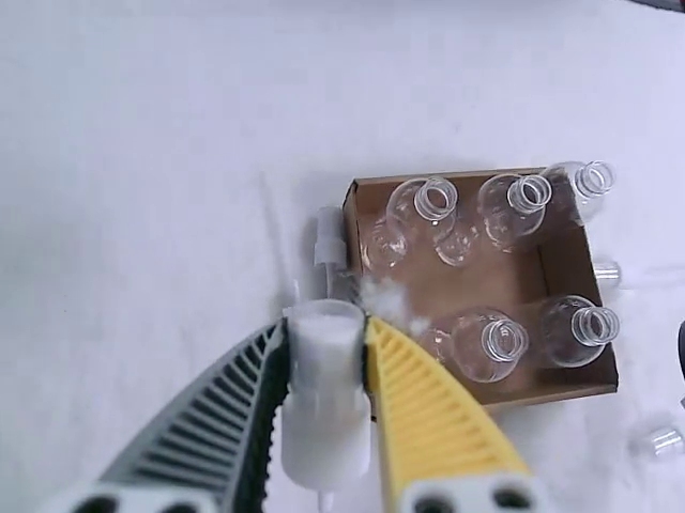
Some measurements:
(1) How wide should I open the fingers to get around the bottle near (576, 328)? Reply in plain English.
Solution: Something like 0.05m.
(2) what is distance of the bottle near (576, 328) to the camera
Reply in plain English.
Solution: 0.32m from the camera.
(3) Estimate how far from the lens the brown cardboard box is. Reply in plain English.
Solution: Looks like 0.37m.
